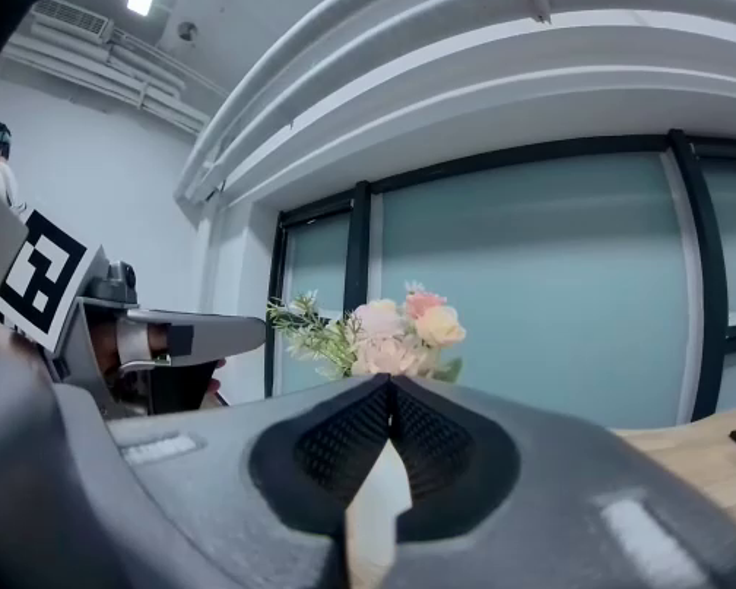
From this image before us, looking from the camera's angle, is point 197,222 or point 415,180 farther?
point 197,222

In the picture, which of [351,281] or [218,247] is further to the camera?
[218,247]

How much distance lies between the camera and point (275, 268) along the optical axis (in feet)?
5.928

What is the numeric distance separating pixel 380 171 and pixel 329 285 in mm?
797

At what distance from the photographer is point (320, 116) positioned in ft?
3.148

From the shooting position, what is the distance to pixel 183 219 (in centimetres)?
197.9

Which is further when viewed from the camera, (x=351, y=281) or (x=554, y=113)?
(x=351, y=281)

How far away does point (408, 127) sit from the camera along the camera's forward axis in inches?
30.64

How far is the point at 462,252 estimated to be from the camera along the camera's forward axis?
38.60 inches

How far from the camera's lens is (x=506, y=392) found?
2.718 ft

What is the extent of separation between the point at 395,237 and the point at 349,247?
0.884 feet

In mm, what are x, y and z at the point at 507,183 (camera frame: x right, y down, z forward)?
(661, -516, 848)

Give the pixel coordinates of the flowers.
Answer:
(374, 328)

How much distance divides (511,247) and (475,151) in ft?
1.624

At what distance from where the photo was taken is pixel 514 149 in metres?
0.764

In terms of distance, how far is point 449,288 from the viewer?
101.3 cm

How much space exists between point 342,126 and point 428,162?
0.526 meters

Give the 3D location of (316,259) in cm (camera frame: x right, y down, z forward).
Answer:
(-38.4, -25.4, 159.5)
